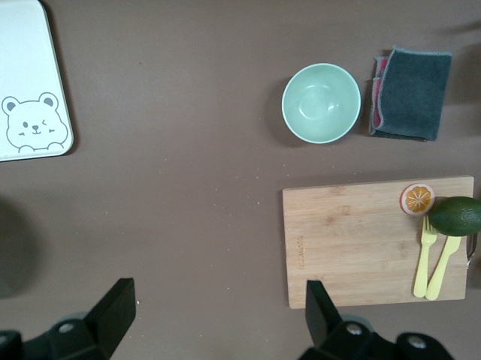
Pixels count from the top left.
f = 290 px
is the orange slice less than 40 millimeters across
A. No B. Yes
A. No
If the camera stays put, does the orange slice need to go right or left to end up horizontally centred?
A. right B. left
B. left
